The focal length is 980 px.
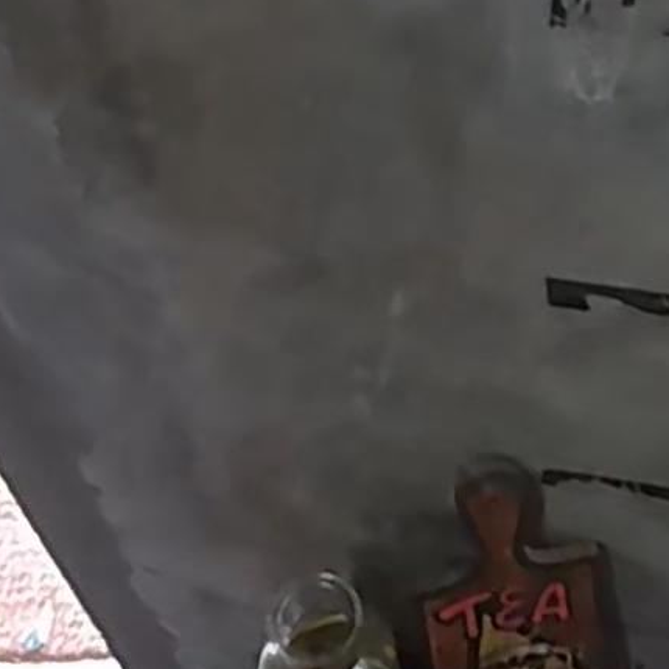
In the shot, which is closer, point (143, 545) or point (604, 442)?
point (604, 442)

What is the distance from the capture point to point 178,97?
549 millimetres

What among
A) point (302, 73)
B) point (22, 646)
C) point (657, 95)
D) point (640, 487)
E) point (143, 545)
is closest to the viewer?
point (657, 95)

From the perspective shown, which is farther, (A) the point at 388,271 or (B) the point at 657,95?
(A) the point at 388,271

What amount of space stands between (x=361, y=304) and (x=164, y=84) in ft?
0.596

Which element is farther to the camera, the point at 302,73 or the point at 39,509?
the point at 39,509

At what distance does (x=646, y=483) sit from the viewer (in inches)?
26.37

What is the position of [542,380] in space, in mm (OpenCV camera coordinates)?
(132, 29, 622)

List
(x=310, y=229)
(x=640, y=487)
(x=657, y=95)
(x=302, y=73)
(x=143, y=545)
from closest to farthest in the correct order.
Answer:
(x=657, y=95) < (x=302, y=73) < (x=310, y=229) < (x=640, y=487) < (x=143, y=545)

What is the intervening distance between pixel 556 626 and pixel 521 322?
0.290 m

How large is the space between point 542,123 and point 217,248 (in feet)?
0.821

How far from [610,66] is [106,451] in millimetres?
596

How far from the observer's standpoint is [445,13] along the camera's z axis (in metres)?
0.450

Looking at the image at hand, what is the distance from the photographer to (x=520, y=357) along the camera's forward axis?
61.1cm

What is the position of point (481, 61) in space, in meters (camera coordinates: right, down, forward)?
(0.071, -0.132, 0.461)

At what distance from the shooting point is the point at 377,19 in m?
0.467

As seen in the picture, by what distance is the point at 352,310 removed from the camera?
63.0 cm

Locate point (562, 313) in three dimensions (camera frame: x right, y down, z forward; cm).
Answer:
(13.5, -1.2, 57.5)

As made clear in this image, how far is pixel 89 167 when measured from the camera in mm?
626

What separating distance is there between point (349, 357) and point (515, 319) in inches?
4.98

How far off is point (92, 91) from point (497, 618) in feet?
1.560

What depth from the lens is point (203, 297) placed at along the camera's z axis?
687 mm

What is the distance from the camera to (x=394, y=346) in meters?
0.640
